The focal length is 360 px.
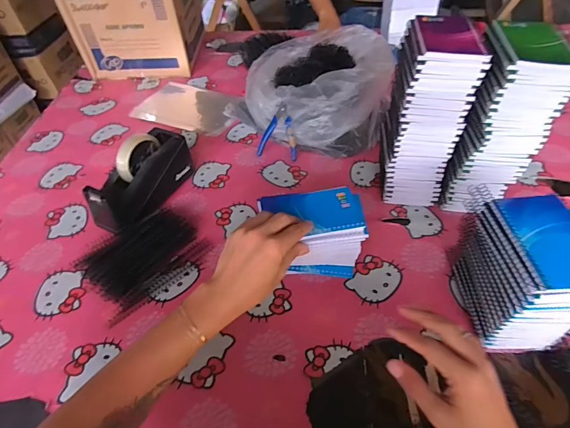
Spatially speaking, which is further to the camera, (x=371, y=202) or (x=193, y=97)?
(x=193, y=97)

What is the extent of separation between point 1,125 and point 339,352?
2.379 meters

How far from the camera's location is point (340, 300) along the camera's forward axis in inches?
21.46

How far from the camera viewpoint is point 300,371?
0.475 metres

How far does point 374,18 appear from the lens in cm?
128.3

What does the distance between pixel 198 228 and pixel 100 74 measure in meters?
0.727

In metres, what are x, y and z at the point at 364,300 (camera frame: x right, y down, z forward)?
(0.120, 0.129, 0.544)

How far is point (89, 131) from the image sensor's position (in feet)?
2.904

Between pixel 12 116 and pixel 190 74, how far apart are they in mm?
1714

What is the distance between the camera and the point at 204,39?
124.1 centimetres

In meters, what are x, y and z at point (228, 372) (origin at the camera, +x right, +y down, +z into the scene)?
(-0.074, 0.209, 0.477)

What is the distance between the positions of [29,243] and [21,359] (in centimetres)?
22.5

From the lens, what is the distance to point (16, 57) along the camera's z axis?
219.1 centimetres

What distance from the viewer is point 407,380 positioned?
0.353 m

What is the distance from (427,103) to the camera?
1.697 feet

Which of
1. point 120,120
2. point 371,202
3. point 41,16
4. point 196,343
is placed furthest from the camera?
point 41,16

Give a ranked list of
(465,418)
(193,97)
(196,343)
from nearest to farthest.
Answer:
1. (465,418)
2. (196,343)
3. (193,97)

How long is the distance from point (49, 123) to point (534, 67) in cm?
102.0

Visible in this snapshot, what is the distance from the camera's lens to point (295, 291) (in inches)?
21.87

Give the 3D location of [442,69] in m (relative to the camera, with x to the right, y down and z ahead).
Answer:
(0.208, -0.191, 0.479)

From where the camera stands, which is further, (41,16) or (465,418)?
(41,16)

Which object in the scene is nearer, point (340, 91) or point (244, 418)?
point (244, 418)

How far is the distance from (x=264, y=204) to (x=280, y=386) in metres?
0.238
